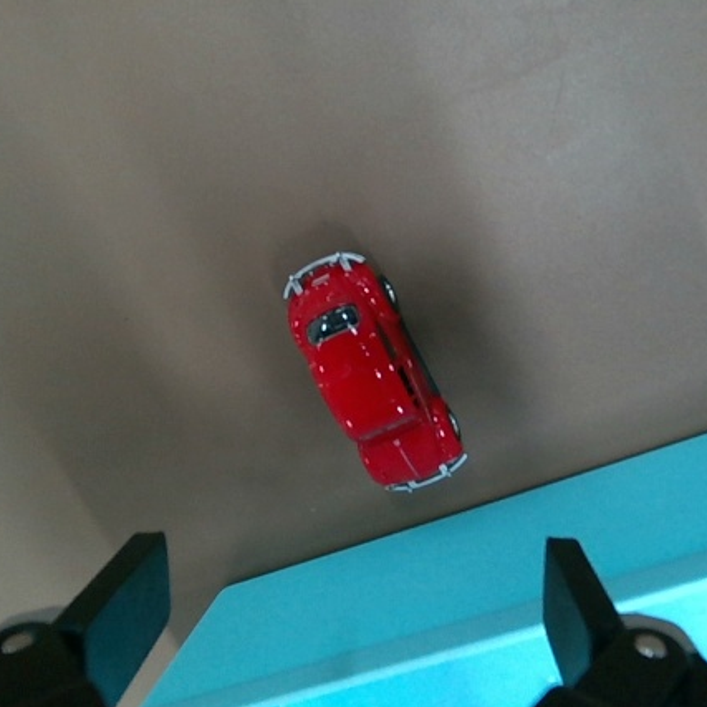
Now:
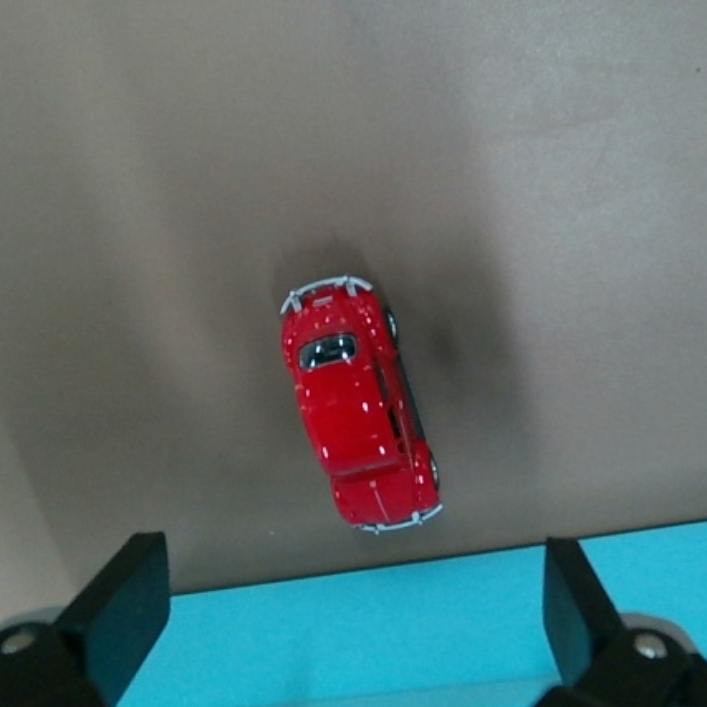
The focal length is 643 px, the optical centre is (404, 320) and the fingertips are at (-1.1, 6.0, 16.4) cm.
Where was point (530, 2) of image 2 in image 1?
out of view
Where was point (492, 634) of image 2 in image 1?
[531, 563]
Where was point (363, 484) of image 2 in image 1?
[388, 444]
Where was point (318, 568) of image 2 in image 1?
[362, 535]
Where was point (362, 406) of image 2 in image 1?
[375, 373]
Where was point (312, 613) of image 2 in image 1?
[361, 574]
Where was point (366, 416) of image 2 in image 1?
[381, 382]
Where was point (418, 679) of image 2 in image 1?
[462, 613]
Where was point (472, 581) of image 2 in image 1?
[508, 523]
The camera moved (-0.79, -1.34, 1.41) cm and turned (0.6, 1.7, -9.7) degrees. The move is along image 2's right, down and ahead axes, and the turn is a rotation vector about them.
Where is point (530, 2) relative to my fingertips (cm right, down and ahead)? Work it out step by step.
Match in image 1: out of view, so can't triangulate
Estimated depth: about 24.1 cm
Right of the camera = (x - centre x) * depth / focal length = (530 - 404) * 24.1 / 643 = 4.7 cm
Down from the camera = (y - centre y) * depth / focal length = (2 - 320) * 24.1 / 643 = -11.9 cm
Offset = (right, down, depth) - fingertips = (4.7, -11.9, 24.1) - (-1.1, 6.0, 16.4) = (5.8, -17.9, 7.7) cm
Between the fingers? no
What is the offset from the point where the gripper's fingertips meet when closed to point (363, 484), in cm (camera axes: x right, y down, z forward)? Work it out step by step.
Match in image 1: (388, 444)
Lens distortion: small
Without the rotation = (388, 444) rotated by (-0.6, -1.7, 9.7) degrees = (348, 445)
Parallax in y = 445 - 484 = -39 px
Pixels from centre = 445 - 320 = 125 px
Depth = (focal length * move down - pixels from centre * move ahead) / parallax = (643 * (-1.34) - 125 * 1.41) / (-39) = (-861.62 - 176.25) / (-39) = -1037.87 / (-39) = 26.6 cm
Right of the camera = (x - centre x) * depth / focal length = (363 - 404) * 26.6 / 643 = -1.7 cm
Down from the camera = (y - centre y) * depth / focal length = (484 - 320) * 26.6 / 643 = 6.8 cm
Offset = (right, down, depth) - fingertips = (-1.7, 6.8, 26.6) - (-1.1, 6.0, 16.4) = (-0.6, 0.8, 10.2) cm
Between the fingers? no
